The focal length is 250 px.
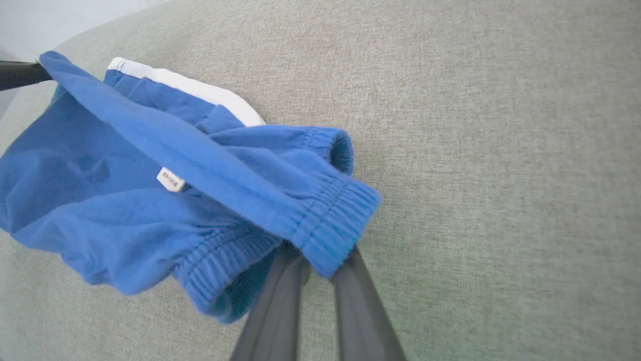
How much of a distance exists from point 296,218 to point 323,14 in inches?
7.47

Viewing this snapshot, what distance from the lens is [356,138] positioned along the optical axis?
0.146 metres

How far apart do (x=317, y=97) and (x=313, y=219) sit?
110 mm

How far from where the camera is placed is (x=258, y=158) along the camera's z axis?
0.103 m

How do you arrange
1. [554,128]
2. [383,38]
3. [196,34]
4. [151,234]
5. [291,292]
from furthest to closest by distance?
[196,34]
[383,38]
[554,128]
[151,234]
[291,292]

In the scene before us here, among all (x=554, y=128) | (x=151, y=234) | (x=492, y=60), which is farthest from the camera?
(x=492, y=60)

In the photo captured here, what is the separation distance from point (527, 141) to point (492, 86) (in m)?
0.037

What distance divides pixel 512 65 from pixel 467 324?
0.462ft

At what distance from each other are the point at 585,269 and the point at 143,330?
0.240 metres

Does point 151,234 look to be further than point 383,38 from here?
No

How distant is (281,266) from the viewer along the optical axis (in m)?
0.071

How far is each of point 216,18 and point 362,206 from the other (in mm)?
266

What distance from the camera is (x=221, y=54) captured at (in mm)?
213

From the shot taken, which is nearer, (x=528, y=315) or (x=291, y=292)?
(x=291, y=292)

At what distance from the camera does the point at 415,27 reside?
0.544 feet

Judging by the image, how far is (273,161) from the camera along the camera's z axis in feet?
0.327

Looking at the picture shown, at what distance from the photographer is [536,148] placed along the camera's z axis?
11.9 centimetres

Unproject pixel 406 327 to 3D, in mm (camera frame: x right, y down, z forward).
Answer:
(40, 68, 112)

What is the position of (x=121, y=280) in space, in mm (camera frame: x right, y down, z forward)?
(-81, 41, 99)

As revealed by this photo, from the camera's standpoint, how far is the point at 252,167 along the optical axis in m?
0.103

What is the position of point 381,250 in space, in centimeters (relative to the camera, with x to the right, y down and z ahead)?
(3.1, 3.6, 12.3)

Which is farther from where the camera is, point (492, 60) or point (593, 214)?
point (492, 60)

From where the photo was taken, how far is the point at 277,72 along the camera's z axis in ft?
0.603
